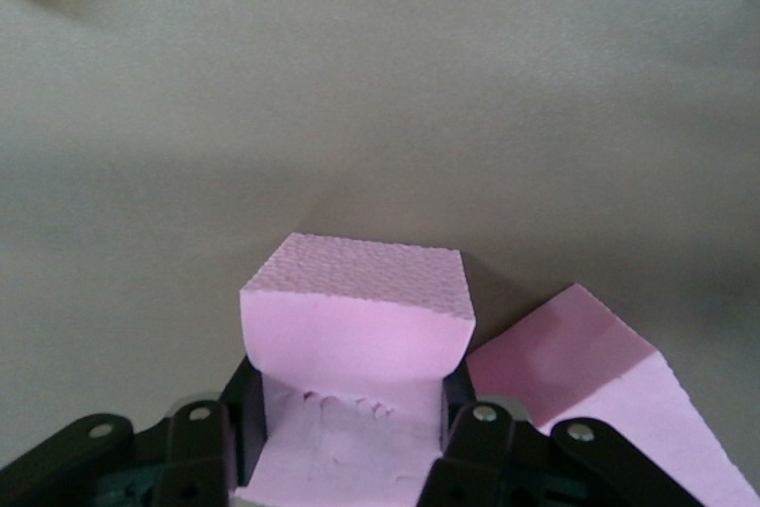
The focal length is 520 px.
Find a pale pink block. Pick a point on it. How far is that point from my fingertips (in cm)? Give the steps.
Where the fingertips would meet: pixel (355, 388), depth ≈ 16.4 cm
Pale pink block: pixel (359, 326), depth ≈ 13.2 cm
Ahead = object depth - fingertip depth = 13.2 - 16.4 = -3.2 cm
Right of the fingertips ≈ 0.3 cm
Down from the fingertips ≈ -2.8 cm
Straight-line distance = √(ahead² + right² + down²) = √((-3.2)² + 0.3² + (-2.8)²) = 4.3 cm
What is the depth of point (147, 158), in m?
0.184
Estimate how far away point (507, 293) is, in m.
0.191
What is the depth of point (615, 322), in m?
0.156
